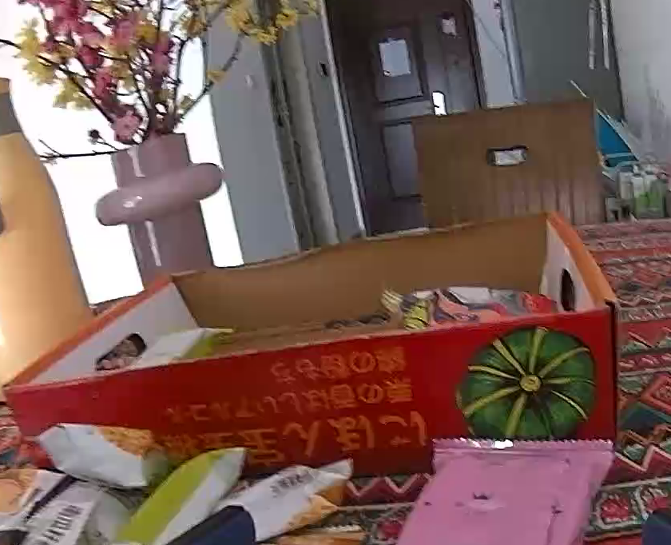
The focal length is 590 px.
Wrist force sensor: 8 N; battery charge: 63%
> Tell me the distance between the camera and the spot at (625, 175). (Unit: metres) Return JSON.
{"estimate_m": 1.78}
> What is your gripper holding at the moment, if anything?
Nothing visible
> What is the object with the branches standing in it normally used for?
Holding flowers
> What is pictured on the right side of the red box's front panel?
A green striped pumpkin
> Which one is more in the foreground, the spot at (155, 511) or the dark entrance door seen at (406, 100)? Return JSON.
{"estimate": "spot at (155, 511)"}
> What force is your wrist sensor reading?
My wrist force sensor reads 8 N.
